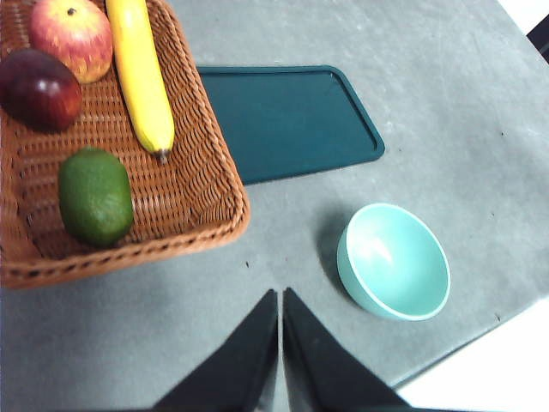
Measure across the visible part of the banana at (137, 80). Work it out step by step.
Real span ≈ 3.8 cm
Edges: (121, 84), (161, 75)
Span in the image = sqrt((161 - 121)^2 + (84 - 75)^2) = 41 px
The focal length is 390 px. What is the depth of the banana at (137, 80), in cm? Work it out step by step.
Distance = focal length * real span / span in the image = 390 * 3.8 / 41 = 36.1 cm
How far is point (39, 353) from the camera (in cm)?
27.8
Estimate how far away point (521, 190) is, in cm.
62.3
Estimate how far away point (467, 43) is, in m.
0.800
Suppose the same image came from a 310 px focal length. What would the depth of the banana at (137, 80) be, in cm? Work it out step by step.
Distance = focal length * real span / span in the image = 310 * 3.8 / 41 = 28.7 cm
